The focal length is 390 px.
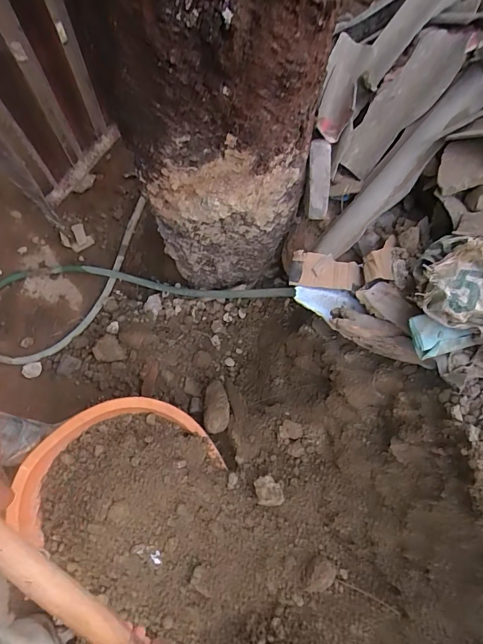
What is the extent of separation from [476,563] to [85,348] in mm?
935

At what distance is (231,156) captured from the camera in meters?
0.601

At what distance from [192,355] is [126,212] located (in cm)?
49.6

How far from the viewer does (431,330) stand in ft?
1.783

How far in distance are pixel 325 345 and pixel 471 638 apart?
0.506 m

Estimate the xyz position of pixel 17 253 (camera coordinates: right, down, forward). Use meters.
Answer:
(-0.656, -0.195, 1.193)

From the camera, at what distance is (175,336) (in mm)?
1010

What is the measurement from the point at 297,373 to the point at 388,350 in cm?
28.5

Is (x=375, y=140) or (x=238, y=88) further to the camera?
(x=375, y=140)

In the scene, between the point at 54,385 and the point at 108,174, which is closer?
the point at 54,385

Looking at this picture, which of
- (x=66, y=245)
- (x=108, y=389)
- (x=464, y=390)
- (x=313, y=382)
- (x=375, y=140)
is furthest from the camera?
(x=66, y=245)

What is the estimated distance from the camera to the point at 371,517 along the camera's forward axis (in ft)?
2.206

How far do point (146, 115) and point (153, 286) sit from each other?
1.887 feet

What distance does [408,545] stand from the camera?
0.605 meters

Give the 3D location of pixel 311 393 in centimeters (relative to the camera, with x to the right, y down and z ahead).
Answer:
(14.6, 15.2, 81.4)

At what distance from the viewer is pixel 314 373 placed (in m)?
0.811

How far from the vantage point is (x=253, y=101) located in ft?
1.718

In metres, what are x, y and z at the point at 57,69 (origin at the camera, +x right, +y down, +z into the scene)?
(-0.372, -0.508, 0.853)

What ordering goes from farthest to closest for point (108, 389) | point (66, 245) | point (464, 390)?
point (66, 245), point (108, 389), point (464, 390)

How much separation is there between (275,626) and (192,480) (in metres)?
0.313

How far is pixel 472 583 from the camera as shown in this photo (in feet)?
1.731

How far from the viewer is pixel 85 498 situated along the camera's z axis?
0.771 meters

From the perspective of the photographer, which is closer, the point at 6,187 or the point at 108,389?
the point at 108,389
